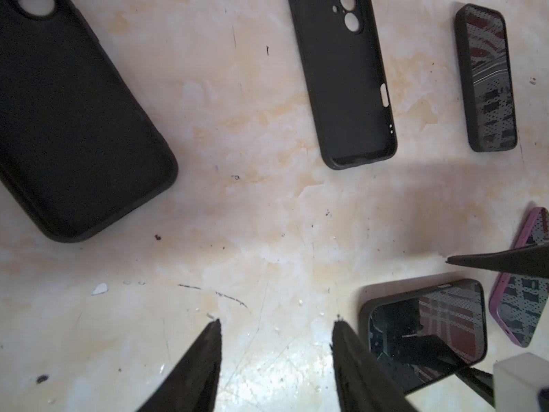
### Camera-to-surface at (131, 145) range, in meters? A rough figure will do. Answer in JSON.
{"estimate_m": 0.14}

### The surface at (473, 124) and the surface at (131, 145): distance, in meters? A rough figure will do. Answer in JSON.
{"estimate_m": 0.32}

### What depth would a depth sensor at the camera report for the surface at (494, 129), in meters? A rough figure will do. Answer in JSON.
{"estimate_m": 0.25}

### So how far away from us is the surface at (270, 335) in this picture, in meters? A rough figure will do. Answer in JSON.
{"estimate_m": 0.17}

